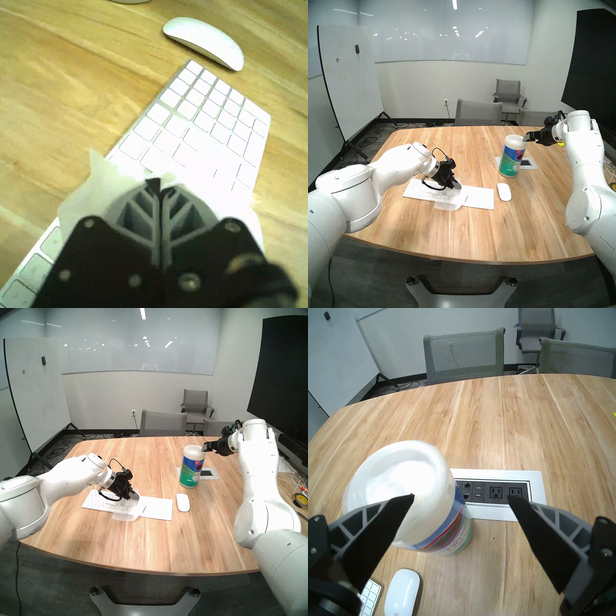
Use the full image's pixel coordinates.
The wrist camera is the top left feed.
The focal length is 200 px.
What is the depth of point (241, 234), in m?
0.070
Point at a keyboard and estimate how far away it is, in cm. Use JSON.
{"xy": [207, 123], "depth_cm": 18.4}
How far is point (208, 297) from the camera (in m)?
0.046
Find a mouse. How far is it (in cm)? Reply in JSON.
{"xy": [205, 42], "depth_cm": 23.5}
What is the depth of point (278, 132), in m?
0.216
